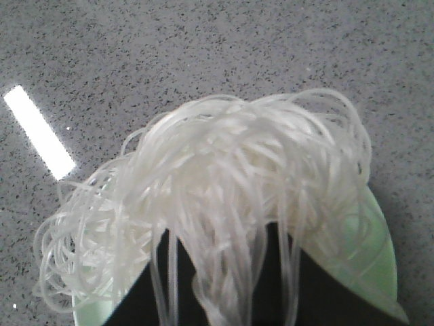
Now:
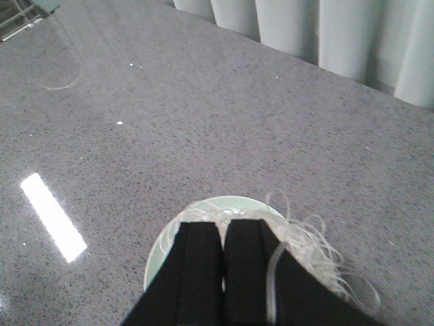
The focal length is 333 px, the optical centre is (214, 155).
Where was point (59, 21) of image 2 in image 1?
out of view
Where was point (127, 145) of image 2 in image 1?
[77, 31]
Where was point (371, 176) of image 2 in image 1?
out of view
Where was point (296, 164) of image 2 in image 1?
[379, 71]
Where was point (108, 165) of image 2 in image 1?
[45, 62]
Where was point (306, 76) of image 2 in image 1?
out of view
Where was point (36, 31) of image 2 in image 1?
out of view
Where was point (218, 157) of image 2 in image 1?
[232, 56]
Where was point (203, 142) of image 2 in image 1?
[205, 29]
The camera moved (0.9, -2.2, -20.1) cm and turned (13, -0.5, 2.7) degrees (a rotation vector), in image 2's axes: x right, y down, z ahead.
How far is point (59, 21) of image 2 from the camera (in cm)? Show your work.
In image 1: out of view, so can't triangulate
Estimated depth ≈ 88.0 cm
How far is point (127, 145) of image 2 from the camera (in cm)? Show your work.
In image 1: (77, 31)
Lens distortion: small
Corrected for the turn = (77, 31) rotated by (-13, 0.5, -2.7) degrees = (84, 118)
Shift in x = 84 - 127 = -43 px
Pixels from centre = 84 - 214 = -130 px
Depth = (focal length × move right - pixels from centre × move ahead) / shift = (333 × 0.9 - (-130) × (-20.1)) / (-43) = (299.7 - 2613) / (-43) = -2313.3 / (-43) = 53.8 cm
